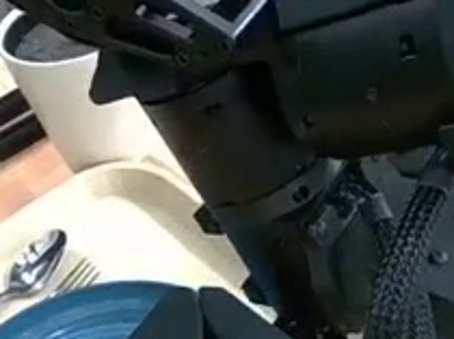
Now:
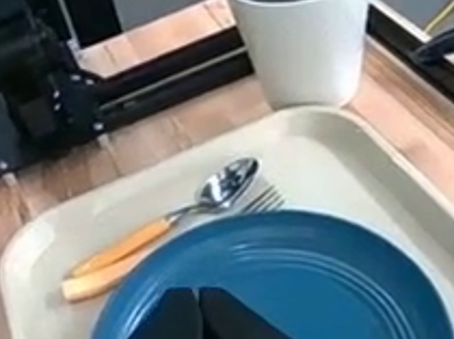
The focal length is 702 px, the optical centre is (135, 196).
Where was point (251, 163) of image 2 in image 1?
[58, 234]
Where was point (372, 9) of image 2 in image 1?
hidden
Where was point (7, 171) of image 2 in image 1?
out of view
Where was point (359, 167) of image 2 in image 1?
[171, 221]
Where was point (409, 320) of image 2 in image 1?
out of view
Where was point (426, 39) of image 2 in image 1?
hidden
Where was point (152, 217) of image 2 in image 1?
out of view
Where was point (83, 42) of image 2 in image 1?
out of view
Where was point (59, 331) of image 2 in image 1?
out of view
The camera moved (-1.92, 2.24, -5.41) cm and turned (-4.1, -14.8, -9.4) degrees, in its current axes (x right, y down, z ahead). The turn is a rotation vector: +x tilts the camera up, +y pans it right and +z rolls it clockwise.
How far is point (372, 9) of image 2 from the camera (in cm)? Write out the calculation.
Same point in image 1: hidden, so can't triangulate
Depth ≈ 75.4 cm
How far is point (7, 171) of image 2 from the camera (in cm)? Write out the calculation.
Same point in image 1: out of view, so can't triangulate
Depth ≈ 73.1 cm
